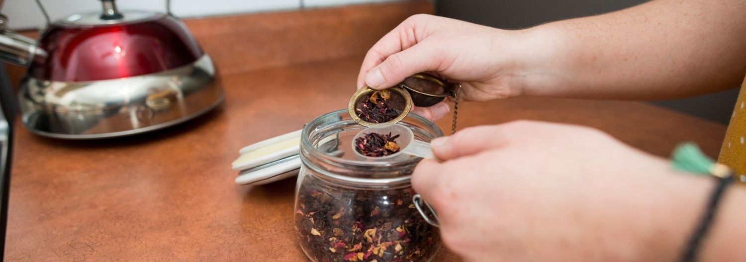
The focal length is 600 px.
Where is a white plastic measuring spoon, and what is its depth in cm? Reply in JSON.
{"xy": [401, 141], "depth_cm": 43.4}
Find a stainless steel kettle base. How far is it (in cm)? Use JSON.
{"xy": [119, 102], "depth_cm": 58.7}
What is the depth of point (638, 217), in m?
0.295
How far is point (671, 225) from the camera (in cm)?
29.0
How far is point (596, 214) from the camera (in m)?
0.301
